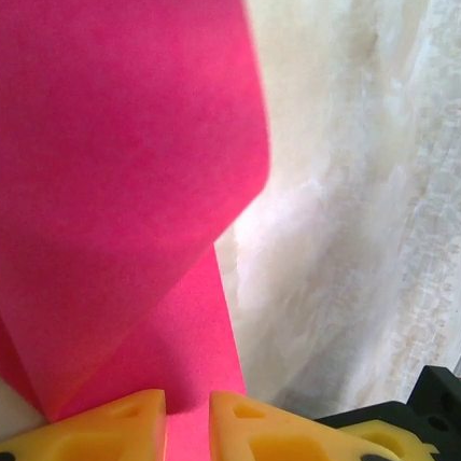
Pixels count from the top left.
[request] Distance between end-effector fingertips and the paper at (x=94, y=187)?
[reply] 5.4 cm
